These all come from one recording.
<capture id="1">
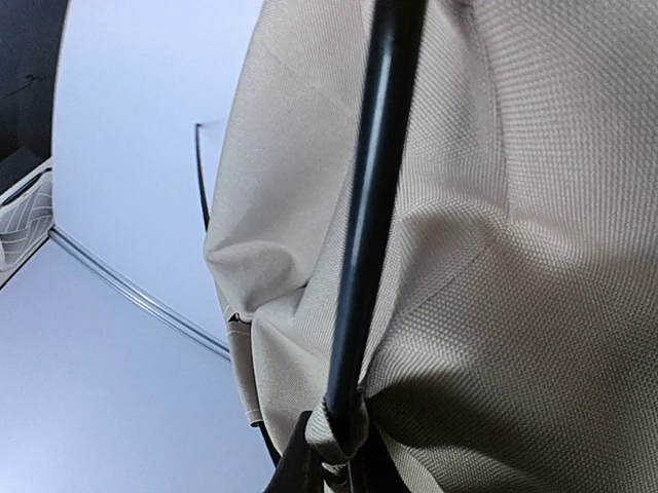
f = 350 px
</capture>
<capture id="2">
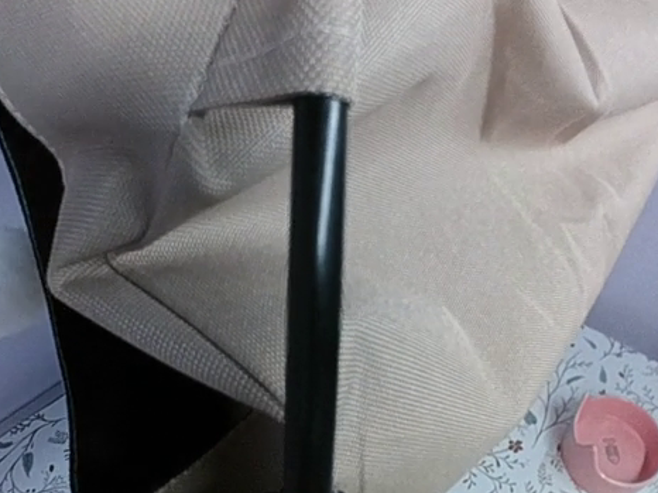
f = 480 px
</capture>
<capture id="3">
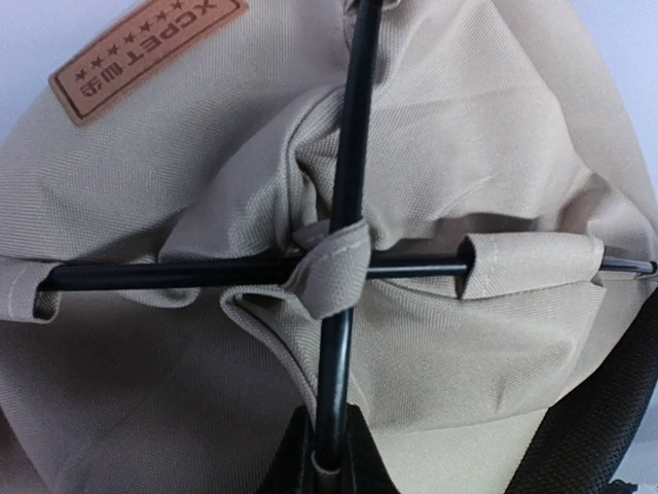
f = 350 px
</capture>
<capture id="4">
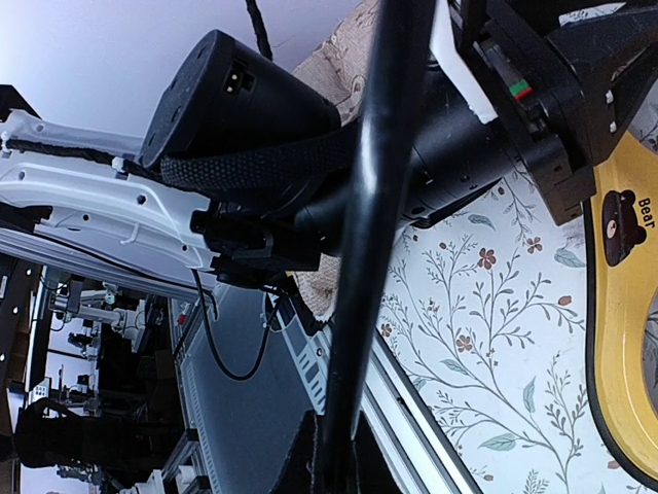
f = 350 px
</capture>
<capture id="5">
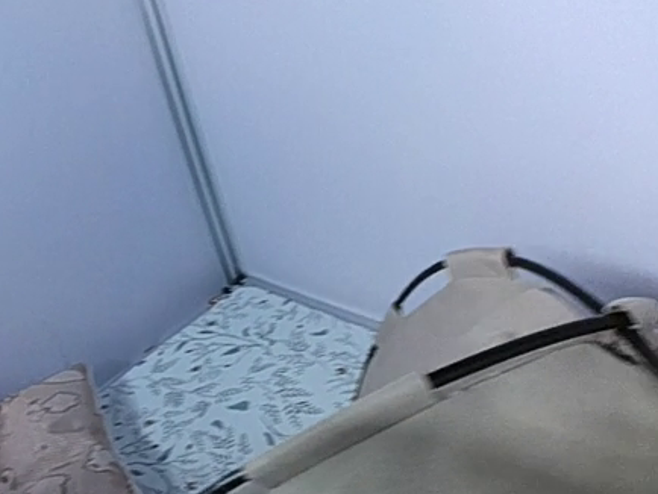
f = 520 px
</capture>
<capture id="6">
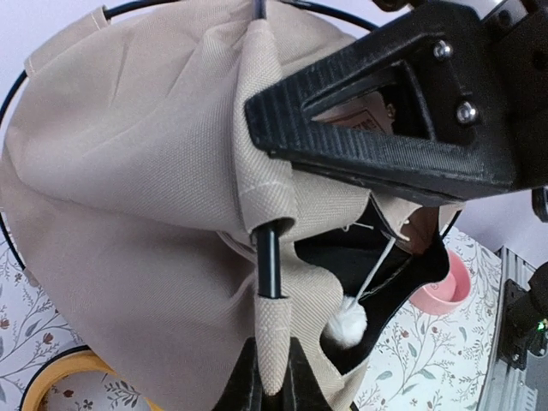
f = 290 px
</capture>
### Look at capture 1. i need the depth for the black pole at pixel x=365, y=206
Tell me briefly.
Depth: 5.5 cm.

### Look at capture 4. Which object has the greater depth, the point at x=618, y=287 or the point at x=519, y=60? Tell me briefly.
It's the point at x=618, y=287.

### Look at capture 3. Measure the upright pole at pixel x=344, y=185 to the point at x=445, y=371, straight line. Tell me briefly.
Roughly 9.3 cm in a straight line.

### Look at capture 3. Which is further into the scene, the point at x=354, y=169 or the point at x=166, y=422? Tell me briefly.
The point at x=166, y=422 is further away.

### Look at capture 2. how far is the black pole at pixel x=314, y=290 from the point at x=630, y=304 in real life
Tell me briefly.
Straight line: 74.3 cm.

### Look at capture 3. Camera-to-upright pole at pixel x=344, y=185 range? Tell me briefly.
The upright pole at pixel x=344, y=185 sits about 8.7 cm away.

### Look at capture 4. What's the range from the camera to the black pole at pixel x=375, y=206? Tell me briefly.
Somewhere near 4.2 cm.

